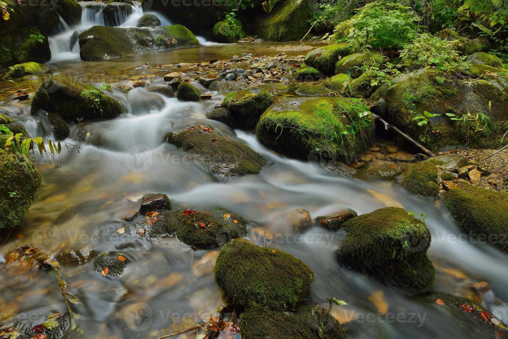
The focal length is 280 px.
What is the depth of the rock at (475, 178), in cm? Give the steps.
Endpoints: (475, 168), (475, 185)
True span ≈ 24.3 cm
Span in pixels = 185 − 168 = 17 px
Depth = focal length × true span ÷ span in pixels = 280 × 24.3 ÷ 17 = 400.2 cm
